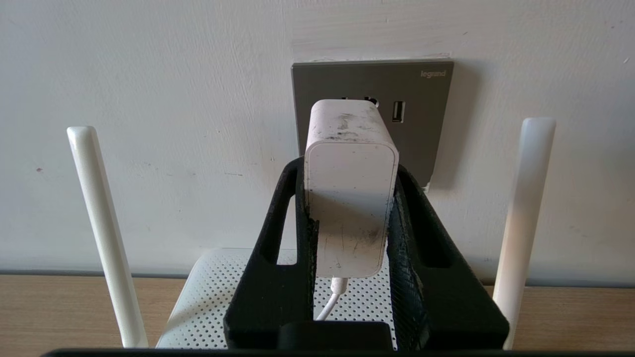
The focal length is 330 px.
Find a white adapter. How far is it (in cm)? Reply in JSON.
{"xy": [349, 198], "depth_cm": 10.9}
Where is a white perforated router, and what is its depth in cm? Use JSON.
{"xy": [208, 298], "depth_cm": 24.0}
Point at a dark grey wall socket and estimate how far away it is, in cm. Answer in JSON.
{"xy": [427, 129], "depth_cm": 19.5}
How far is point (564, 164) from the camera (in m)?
0.214
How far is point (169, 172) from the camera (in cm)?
23.1
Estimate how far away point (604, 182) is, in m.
0.221
